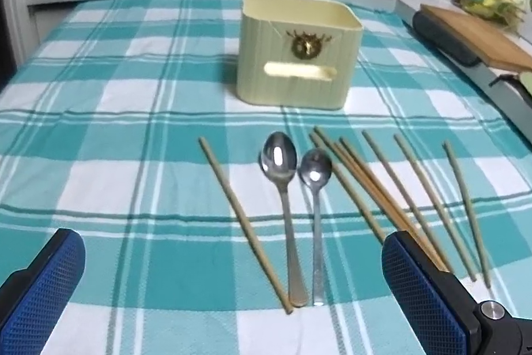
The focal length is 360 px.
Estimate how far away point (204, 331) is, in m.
0.236
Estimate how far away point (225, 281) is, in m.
0.274
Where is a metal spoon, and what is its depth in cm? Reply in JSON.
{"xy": [315, 167], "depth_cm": 36.8}
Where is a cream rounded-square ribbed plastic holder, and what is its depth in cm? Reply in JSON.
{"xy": [299, 45], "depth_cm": 43.1}
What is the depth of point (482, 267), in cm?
27.8
